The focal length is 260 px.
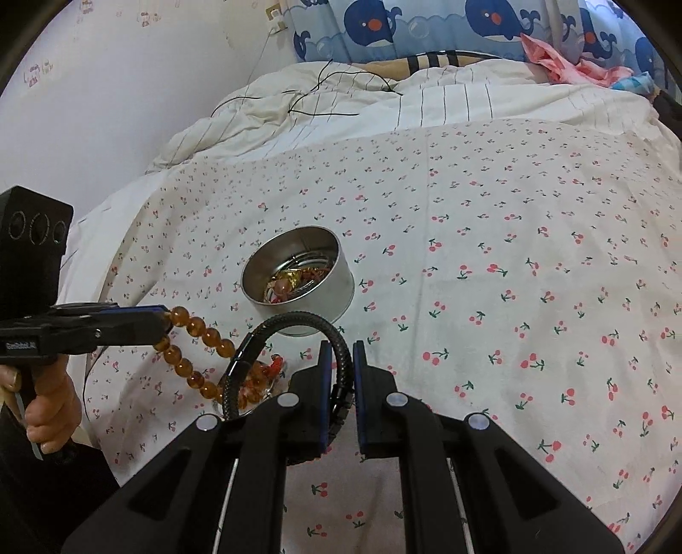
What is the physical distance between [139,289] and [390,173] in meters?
0.467

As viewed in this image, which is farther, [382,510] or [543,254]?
[543,254]

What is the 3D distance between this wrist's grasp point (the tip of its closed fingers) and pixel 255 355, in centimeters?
5.4

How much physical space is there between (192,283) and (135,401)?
7.86 inches

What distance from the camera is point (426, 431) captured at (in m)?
0.061

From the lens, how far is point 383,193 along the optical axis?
33.4cm

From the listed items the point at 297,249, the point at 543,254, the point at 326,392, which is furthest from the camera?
the point at 297,249

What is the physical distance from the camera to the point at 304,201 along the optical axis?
15.04 inches

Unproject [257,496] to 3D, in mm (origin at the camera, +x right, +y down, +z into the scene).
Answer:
(-19, 46, 42)

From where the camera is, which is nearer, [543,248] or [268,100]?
[543,248]

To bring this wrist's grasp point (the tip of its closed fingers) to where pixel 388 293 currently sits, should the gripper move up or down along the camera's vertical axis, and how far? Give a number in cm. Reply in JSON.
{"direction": "up", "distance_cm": 3.0}

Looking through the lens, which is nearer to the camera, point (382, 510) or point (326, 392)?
point (326, 392)

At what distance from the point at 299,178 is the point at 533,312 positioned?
38.8cm

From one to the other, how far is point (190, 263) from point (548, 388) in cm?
47.5

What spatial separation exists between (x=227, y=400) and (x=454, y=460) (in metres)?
0.114

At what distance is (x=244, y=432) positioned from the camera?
61 mm

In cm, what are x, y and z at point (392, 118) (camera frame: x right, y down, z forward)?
(11.8, -39.2, 51.5)

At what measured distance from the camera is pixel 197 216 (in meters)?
0.496

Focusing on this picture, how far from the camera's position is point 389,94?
0.626 m

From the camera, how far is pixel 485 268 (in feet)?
0.658

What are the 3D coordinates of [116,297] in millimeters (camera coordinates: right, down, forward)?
(-392, 20, 329)

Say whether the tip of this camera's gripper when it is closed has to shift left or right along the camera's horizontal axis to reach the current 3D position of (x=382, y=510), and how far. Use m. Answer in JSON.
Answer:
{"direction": "right", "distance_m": 0.022}

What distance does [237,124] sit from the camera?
688 millimetres

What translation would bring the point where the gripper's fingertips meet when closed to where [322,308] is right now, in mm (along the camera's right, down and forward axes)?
(-18, -18, 87)

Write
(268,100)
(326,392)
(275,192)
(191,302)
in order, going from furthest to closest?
(268,100) → (275,192) → (191,302) → (326,392)

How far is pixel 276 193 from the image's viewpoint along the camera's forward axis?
404 mm
